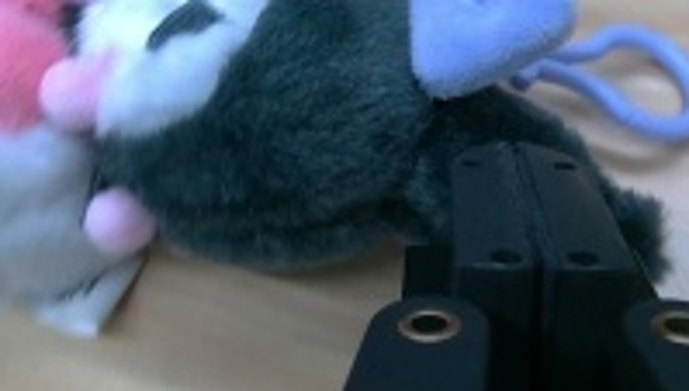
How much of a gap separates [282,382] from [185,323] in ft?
0.072

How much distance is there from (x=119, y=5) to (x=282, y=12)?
27 mm

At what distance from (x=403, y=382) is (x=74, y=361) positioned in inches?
3.64

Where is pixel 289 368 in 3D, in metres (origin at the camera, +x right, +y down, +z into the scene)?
(-0.009, 0.029, 0.130)

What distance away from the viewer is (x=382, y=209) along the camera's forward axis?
104mm

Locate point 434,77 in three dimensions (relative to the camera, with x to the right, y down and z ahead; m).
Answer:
(0.014, -0.018, 0.113)

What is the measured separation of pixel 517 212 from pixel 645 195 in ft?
0.176

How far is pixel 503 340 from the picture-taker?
7.7cm

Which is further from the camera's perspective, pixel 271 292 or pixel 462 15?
pixel 271 292

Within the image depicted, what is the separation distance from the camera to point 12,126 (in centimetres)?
11.9

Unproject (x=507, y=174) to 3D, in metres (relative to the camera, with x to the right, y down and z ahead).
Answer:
(0.021, -0.003, 0.095)

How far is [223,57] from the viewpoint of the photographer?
4.46 inches

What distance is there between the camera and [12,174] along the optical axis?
11.9 cm

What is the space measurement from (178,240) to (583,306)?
7.2 cm

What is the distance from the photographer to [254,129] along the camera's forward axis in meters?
0.112

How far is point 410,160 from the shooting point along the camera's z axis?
10.0 cm

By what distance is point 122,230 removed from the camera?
12.7 cm

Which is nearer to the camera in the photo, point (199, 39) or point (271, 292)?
point (199, 39)

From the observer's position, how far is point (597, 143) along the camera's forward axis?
5.52 inches

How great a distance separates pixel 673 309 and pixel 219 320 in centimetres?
8.6
